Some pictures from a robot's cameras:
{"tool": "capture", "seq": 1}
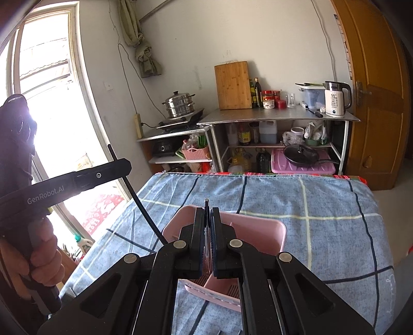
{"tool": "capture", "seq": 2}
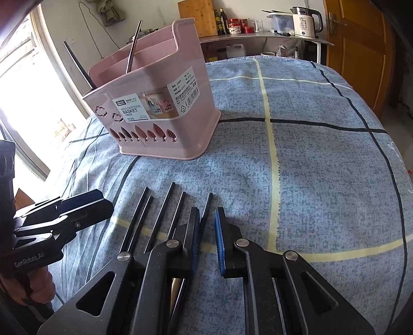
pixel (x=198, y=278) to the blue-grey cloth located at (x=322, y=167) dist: 0.15 metres
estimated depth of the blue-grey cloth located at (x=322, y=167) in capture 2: 0.12 metres
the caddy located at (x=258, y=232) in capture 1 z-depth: 0.19 metres
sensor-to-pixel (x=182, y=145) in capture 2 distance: 0.17 metres
